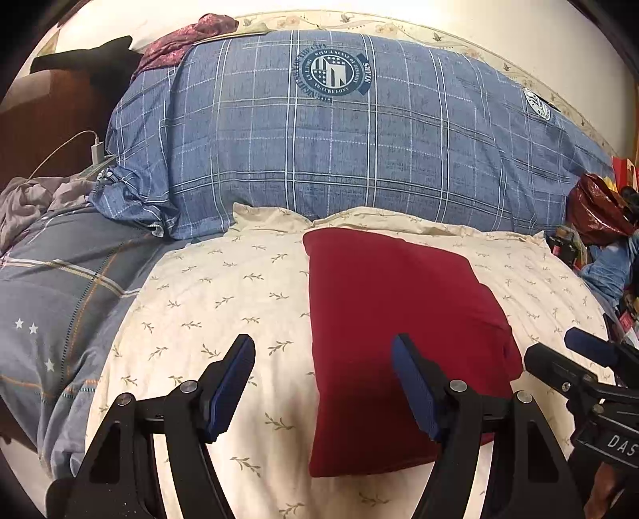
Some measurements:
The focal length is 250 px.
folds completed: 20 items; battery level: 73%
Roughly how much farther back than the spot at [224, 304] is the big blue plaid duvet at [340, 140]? 13.7 centimeters
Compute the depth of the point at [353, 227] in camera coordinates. 43.9 centimeters
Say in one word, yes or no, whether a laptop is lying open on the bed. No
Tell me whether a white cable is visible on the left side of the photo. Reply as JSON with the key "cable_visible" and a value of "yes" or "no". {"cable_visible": "yes"}
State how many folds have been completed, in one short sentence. 20 items have been folded.
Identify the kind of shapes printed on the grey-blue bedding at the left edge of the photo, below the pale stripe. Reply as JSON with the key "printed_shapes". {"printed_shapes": "stars"}
